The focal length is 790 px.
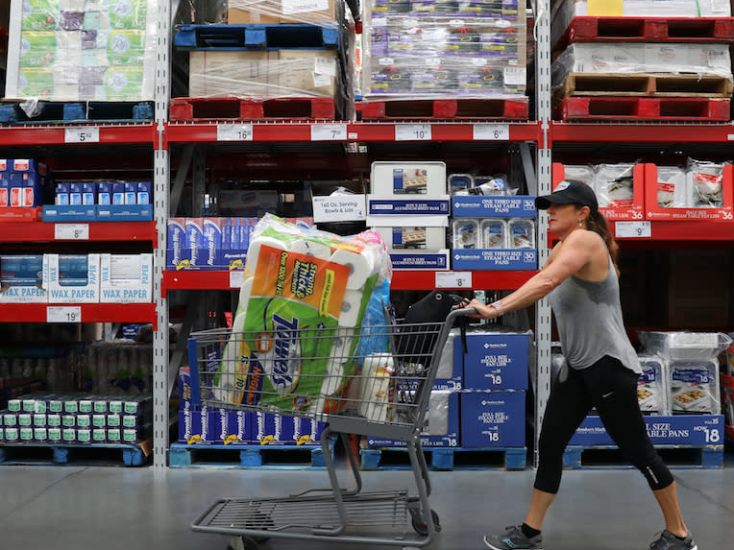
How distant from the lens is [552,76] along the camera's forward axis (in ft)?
20.5

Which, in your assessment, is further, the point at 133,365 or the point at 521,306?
the point at 133,365

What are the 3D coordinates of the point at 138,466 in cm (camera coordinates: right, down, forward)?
(-168, 141, 579)

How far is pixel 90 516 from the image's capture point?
4459mm

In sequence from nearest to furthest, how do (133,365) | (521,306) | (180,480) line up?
(521,306) → (180,480) → (133,365)

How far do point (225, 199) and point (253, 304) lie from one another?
379cm

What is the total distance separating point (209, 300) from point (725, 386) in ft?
14.0

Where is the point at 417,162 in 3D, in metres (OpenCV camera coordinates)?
(0.36, -0.79, 5.60)

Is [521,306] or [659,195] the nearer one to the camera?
[521,306]

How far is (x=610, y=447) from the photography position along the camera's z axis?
5735 millimetres

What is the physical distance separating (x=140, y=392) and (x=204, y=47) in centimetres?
288

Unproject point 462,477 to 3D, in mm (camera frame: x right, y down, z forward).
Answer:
(658, 1395, 5388)

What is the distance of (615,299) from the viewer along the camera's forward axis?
3633mm

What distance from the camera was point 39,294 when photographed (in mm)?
5802

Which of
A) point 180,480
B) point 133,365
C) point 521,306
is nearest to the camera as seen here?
point 521,306

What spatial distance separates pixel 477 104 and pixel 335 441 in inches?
107

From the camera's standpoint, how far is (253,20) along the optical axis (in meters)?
5.82

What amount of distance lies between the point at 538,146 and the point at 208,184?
10.3ft

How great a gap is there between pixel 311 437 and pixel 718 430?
2.88 m

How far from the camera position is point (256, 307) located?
352cm

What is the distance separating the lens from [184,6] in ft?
21.2

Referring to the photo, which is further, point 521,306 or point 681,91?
point 681,91

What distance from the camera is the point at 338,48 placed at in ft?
19.4
